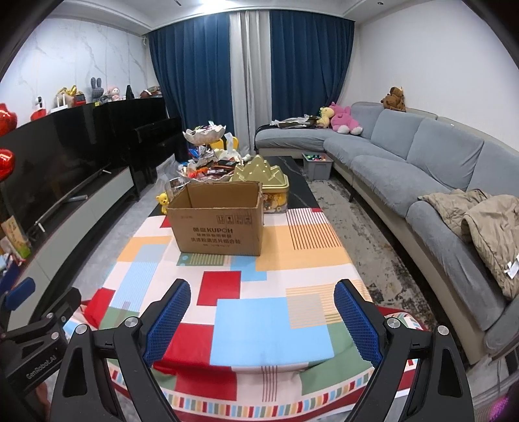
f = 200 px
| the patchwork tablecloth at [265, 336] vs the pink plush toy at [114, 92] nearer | patchwork tablecloth |
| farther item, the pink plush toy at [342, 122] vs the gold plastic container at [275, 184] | pink plush toy |
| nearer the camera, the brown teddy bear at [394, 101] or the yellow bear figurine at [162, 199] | yellow bear figurine |
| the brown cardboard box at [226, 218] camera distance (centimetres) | 46 |
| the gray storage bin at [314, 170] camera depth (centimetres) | 189 |
